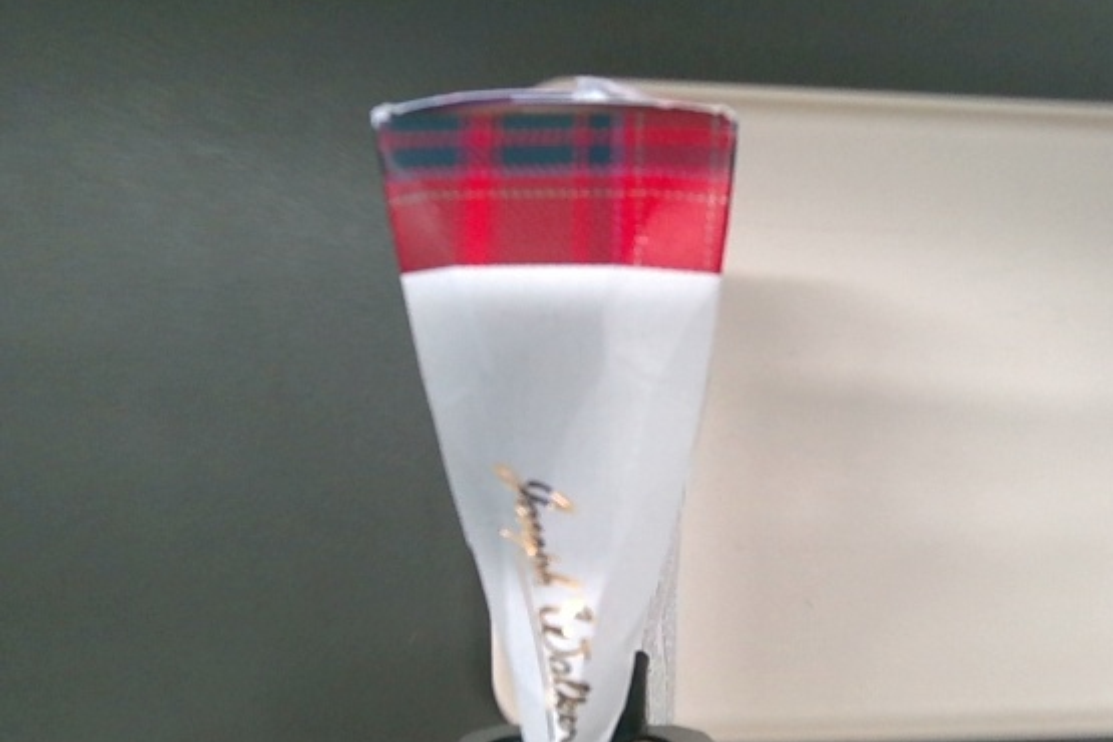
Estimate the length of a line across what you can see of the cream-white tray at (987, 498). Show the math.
Actual size ≈ 27.3 cm
Edges: (962, 99), (962, 736)
Size in pixels = 736 - 99 = 637 px
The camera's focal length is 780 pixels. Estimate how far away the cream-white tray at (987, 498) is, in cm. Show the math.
Depth = focal length · actual size / size in pixels = 780 · 27.3 / 637 = 33.4 cm
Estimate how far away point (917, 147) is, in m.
0.301
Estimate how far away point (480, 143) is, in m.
0.092
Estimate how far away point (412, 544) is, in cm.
31.3
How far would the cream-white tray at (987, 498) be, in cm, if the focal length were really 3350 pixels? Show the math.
Depth = focal length · actual size / size in pixels = 3350 · 27.3 / 637 = 143.6 cm
